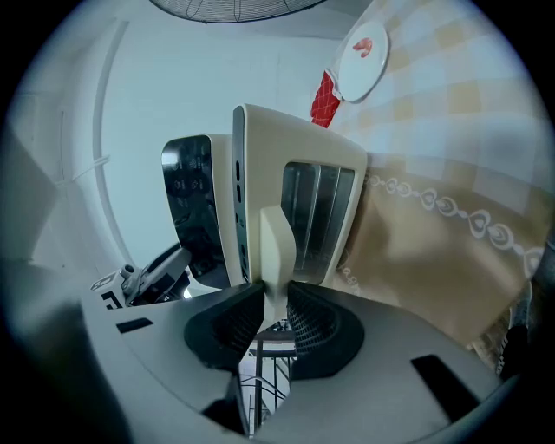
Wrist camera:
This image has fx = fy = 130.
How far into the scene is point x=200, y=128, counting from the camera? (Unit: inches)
Looks like 17.9in.

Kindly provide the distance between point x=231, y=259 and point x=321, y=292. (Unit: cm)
Around 14.0cm.

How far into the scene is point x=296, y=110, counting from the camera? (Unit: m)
Depth: 0.431m.

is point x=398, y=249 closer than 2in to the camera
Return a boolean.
False

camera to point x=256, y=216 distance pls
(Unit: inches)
Around 3.7in.

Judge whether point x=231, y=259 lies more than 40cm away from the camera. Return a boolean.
False

